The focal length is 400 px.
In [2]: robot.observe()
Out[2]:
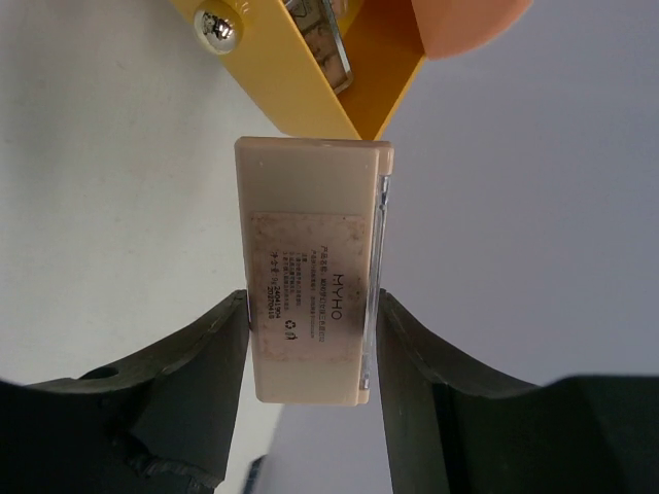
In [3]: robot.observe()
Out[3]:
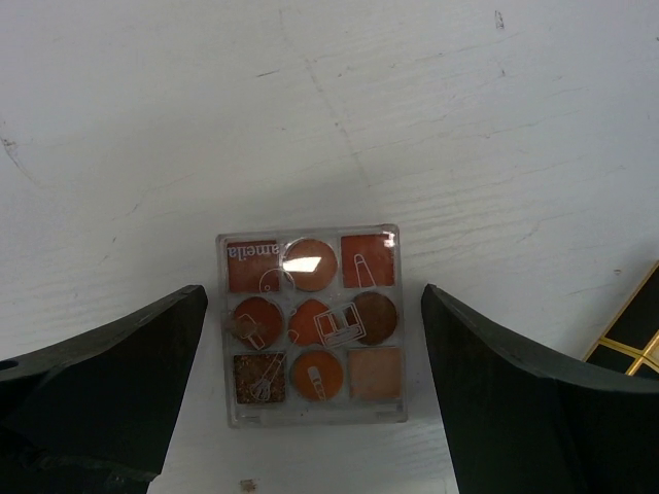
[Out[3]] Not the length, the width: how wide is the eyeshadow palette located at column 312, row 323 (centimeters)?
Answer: 6.6 cm
